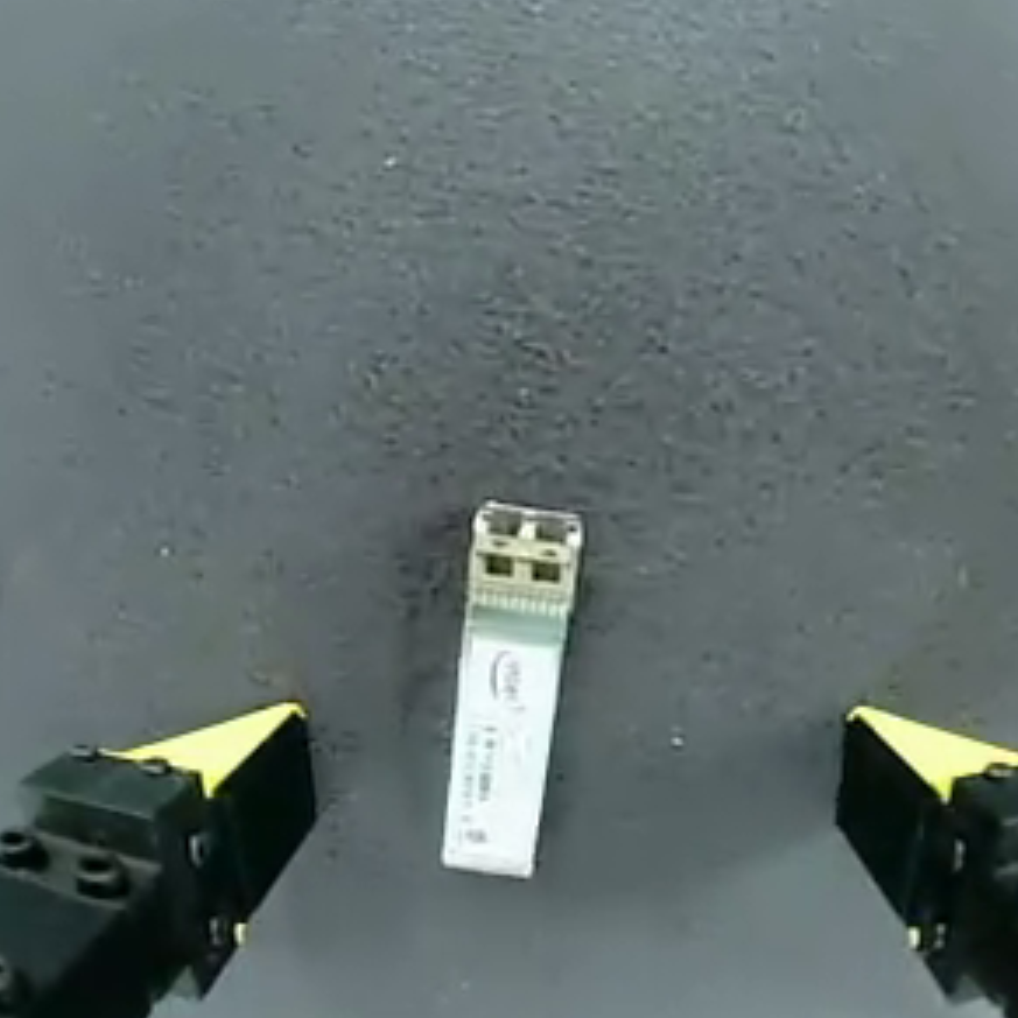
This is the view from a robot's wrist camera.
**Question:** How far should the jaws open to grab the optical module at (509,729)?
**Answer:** 0.5 in wide.

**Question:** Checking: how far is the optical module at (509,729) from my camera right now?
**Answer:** Maybe 3.7 in.

